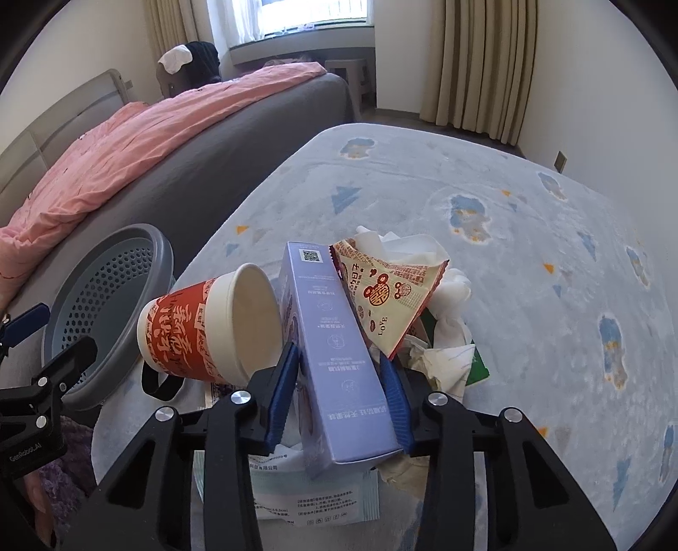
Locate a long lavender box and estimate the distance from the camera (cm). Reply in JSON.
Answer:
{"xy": [326, 352], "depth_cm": 11.5}

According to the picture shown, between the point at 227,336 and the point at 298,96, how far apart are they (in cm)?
82.4

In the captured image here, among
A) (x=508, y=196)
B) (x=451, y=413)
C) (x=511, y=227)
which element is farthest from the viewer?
(x=508, y=196)

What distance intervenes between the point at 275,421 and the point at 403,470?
7.3 centimetres

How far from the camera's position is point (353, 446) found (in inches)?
3.23

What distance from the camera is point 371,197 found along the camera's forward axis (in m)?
0.288

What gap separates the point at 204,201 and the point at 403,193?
40.6 centimetres

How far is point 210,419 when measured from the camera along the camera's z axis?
0.063m

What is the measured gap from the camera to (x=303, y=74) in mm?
696

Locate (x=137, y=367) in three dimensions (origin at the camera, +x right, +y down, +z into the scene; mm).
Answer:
(-185, 76, 175)

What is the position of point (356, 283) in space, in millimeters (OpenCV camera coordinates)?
(9, 0, 144)

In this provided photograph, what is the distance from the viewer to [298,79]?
678 millimetres

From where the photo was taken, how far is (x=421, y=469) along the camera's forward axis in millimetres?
97

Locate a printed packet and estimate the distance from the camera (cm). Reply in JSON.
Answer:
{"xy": [305, 500], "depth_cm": 9.8}

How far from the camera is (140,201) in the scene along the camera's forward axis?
1.141 ft

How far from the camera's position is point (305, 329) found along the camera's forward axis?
12.4cm

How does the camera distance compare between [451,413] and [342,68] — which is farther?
[342,68]

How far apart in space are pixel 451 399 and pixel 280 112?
76.4 cm

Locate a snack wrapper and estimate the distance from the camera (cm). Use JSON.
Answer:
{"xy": [386, 297], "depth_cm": 12.4}

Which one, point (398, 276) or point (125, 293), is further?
point (125, 293)
